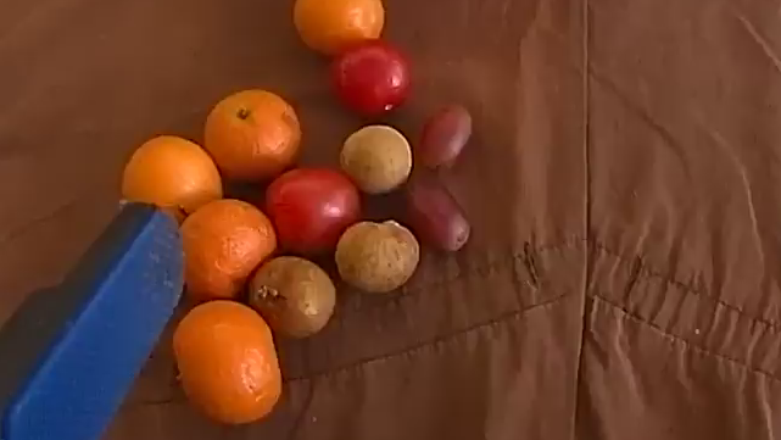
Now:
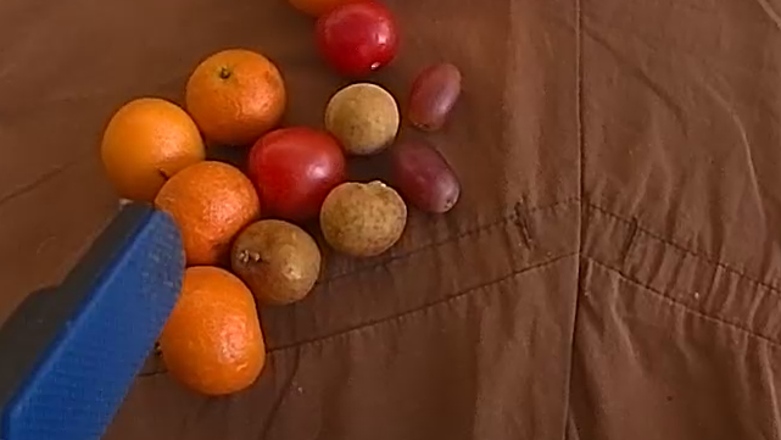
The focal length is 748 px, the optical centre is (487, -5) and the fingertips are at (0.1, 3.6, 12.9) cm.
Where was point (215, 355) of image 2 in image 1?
[235, 386]
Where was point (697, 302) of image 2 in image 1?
[698, 338]
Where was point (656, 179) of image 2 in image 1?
[659, 219]
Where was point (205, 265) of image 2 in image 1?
[224, 298]
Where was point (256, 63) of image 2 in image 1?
[273, 104]
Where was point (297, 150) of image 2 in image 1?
[313, 189]
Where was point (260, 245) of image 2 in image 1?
[277, 282]
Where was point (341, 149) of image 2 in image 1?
[356, 189]
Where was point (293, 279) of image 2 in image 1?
[308, 314]
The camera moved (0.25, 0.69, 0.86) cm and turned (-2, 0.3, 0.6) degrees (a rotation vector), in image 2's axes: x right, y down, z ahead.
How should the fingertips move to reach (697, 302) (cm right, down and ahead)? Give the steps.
In image 1: (698, 338)
Lens distortion: too large to triangulate
Depth ~ 21.1 cm
Right of the camera ~ 6.5 cm
Down from the camera ~ 9.5 cm
From the fingertips = (right, down, depth) - fingertips = (6.5, 9.5, 21.1) - (0.1, 3.6, 12.9) = (6.4, 5.9, 8.2) cm
Between the fingers? no
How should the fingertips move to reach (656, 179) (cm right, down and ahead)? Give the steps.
In image 1: (659, 219)
Lens distortion: too large to triangulate
Depth ~ 24.3 cm
Right of the camera ~ 5.7 cm
Down from the camera ~ 6.2 cm
From the fingertips = (right, down, depth) - fingertips = (5.7, 6.2, 24.3) - (0.1, 3.6, 12.9) = (5.6, 2.6, 11.4) cm
Between the fingers? no
